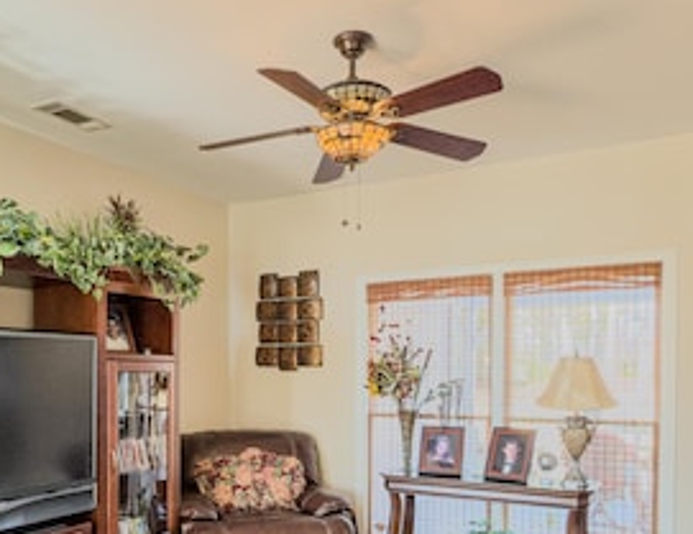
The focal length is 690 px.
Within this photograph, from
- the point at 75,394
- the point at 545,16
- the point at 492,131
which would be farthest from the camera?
the point at 492,131

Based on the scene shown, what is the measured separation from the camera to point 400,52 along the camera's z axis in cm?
313

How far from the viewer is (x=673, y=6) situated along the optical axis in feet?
9.37

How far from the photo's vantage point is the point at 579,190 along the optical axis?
4501 millimetres

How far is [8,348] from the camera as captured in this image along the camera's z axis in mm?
3156

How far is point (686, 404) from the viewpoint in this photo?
4.02 m

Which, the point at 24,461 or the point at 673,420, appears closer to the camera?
the point at 24,461

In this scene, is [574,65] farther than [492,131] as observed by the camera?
No

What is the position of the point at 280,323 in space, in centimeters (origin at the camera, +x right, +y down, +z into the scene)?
(-53, 47, 527)

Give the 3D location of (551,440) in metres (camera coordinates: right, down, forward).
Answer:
(1.28, 1.13, 4.33)

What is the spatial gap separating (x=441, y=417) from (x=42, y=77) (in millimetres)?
3087

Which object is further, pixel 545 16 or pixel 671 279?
pixel 671 279

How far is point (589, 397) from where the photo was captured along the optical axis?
12.9 ft

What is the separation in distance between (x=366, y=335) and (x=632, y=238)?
1.80 m

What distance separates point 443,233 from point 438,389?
1059 millimetres

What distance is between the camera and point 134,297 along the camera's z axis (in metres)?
4.11

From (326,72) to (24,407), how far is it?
212 cm

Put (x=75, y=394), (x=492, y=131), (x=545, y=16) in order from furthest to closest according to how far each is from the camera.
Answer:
(x=492, y=131) → (x=75, y=394) → (x=545, y=16)

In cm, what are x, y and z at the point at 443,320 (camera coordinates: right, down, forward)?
(64, 41, 476)

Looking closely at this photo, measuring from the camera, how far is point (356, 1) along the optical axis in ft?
8.99

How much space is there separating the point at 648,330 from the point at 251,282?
283cm

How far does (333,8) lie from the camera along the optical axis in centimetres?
279

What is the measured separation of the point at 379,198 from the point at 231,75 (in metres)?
1.94
